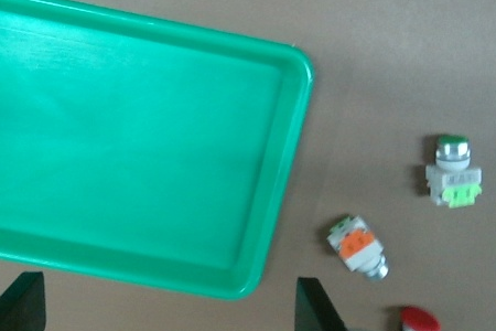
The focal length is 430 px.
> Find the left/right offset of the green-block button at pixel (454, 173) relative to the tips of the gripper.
249 millimetres right
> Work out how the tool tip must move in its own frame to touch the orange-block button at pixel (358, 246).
166 millimetres right, 63 millimetres down, 242 millimetres forward
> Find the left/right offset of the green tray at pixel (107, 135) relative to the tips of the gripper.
76 millimetres left
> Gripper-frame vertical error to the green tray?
45 millimetres up
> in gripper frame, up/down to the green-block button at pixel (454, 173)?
10 millimetres up
